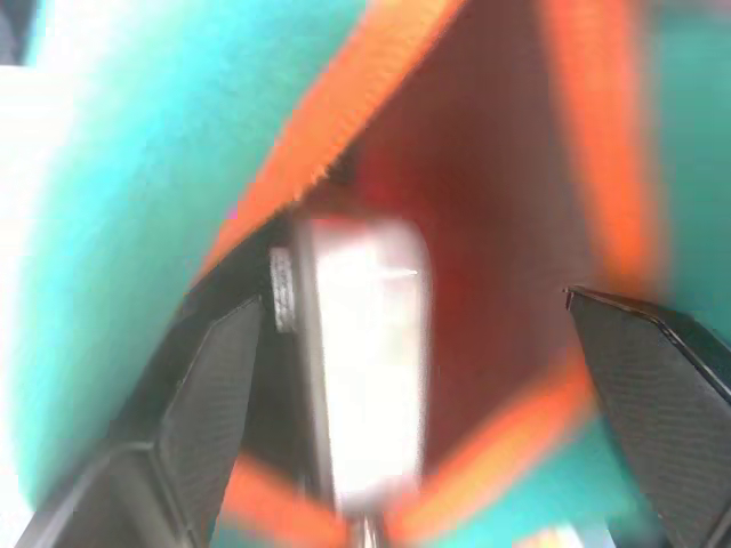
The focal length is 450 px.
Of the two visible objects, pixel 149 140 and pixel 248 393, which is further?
pixel 248 393

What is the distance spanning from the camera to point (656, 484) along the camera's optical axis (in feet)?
0.24

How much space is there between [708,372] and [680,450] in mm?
16

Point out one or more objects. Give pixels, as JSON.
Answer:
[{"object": "white box", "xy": [367, 376]}]

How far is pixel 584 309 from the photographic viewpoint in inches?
3.57

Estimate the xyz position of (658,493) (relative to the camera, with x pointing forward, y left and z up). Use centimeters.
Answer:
(7.2, -4.8, -3.6)

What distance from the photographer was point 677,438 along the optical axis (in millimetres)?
68

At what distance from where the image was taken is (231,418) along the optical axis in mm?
91

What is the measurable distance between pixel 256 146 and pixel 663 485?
0.08m

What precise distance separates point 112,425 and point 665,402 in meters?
0.08

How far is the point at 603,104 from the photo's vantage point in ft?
0.24

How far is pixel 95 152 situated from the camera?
5.4 centimetres

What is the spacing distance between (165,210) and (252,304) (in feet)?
0.09

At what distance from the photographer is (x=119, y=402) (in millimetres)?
63

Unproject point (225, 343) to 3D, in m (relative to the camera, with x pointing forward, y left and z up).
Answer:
(0.077, 0.024, -0.012)

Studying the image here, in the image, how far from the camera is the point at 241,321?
8.0cm

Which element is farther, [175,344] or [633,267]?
[633,267]
